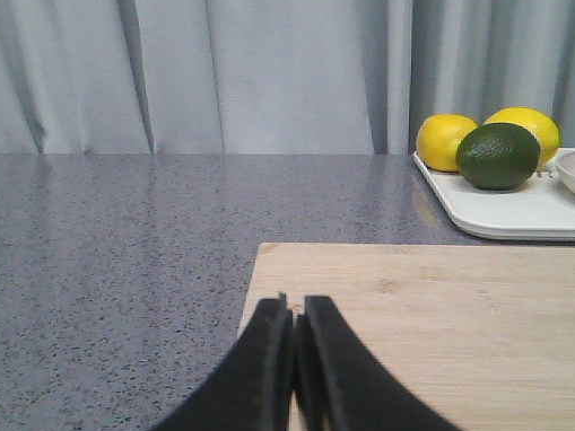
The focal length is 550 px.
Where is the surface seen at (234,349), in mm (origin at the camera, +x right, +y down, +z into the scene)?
(-9, 23, 96)

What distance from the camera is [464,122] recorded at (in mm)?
586

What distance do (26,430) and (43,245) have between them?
214mm

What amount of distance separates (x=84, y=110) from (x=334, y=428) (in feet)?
2.20

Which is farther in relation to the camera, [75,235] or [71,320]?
[75,235]

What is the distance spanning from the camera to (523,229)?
0.42 m

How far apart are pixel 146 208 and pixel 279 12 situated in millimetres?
289

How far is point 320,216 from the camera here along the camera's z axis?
19.10 inches

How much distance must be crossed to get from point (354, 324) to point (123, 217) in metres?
0.27

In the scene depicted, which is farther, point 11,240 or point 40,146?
point 40,146

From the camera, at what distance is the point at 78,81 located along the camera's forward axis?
66.2 cm

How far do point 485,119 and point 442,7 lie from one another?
16.6 cm

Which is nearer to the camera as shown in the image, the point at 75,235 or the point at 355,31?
the point at 75,235

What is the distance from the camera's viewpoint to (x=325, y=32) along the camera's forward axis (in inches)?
25.38

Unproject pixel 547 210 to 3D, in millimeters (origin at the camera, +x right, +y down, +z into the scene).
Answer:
(229, -5, 489)

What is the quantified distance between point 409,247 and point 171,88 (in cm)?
40.5

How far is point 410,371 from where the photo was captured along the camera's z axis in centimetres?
24.7

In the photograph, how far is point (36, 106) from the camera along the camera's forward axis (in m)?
0.68

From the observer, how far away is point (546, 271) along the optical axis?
34.3cm

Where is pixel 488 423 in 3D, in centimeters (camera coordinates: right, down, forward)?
(7.8, 8.0, 21.7)

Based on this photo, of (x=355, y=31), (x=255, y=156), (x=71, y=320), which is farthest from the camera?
(x=255, y=156)

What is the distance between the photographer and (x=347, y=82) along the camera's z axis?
667 millimetres

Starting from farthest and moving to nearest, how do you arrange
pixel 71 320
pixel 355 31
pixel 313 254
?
pixel 355 31
pixel 313 254
pixel 71 320
